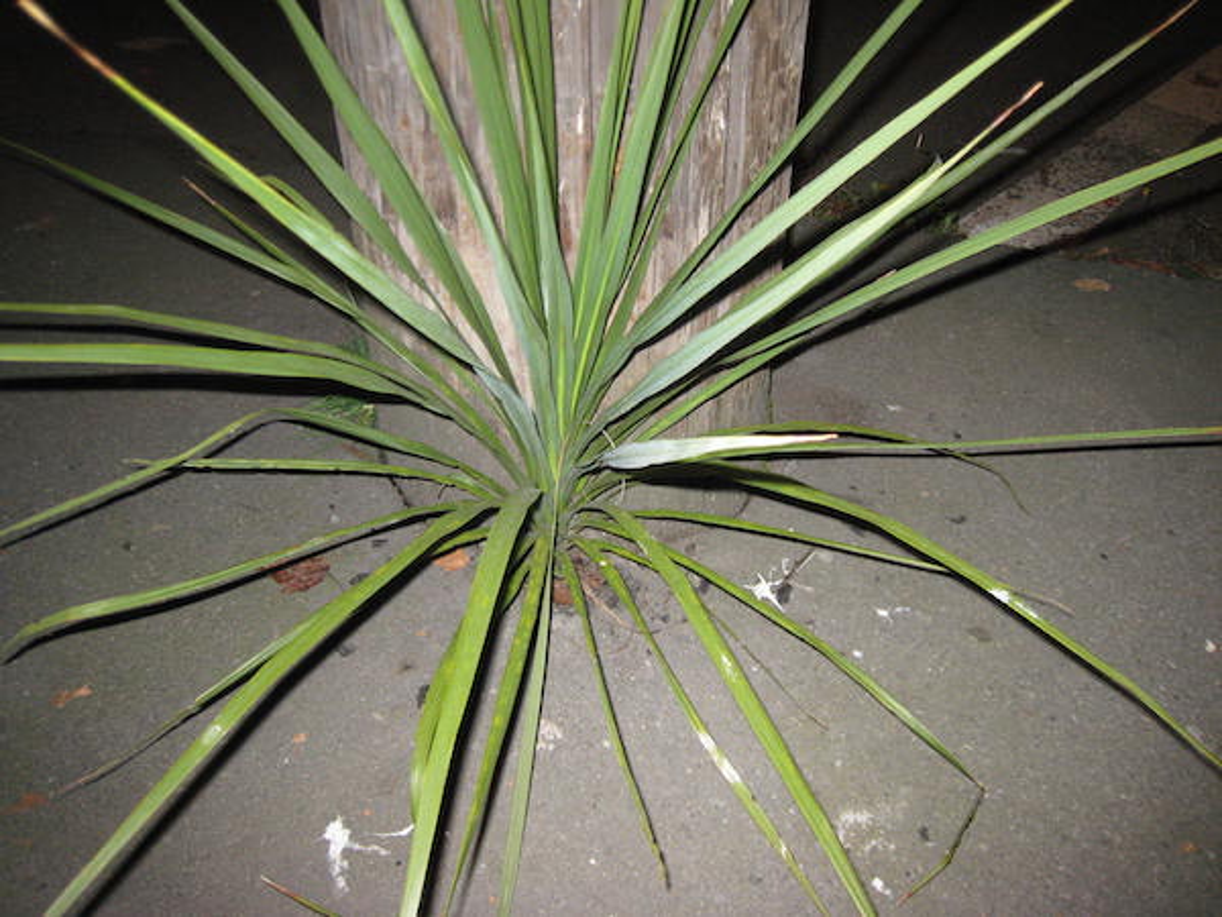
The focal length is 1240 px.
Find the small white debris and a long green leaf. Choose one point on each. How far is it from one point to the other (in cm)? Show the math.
Small white debris: pixel (341, 848), depth ≈ 81.1 cm
Long green leaf: pixel (695, 714), depth ≈ 71.3 cm
Offset across the image ≈ 24.9 cm
Depth offset = 81.1 - 71.3 = 9.8 cm
Total distance = √(offset across the image² + depth offset²) = √(24.9² + 9.8²) = 26.8 cm
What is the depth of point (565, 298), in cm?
73.1
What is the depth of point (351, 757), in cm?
86.5
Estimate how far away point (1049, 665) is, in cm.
93.2
